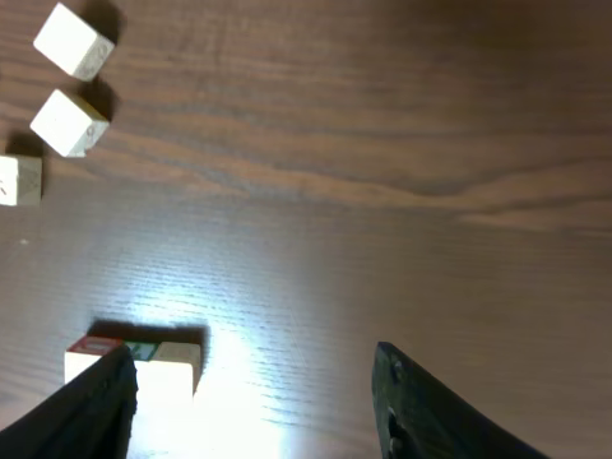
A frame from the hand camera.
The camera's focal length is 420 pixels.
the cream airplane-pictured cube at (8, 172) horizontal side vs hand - left
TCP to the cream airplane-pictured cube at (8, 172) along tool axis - 18.1 centimeters
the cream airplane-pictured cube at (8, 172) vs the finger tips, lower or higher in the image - higher
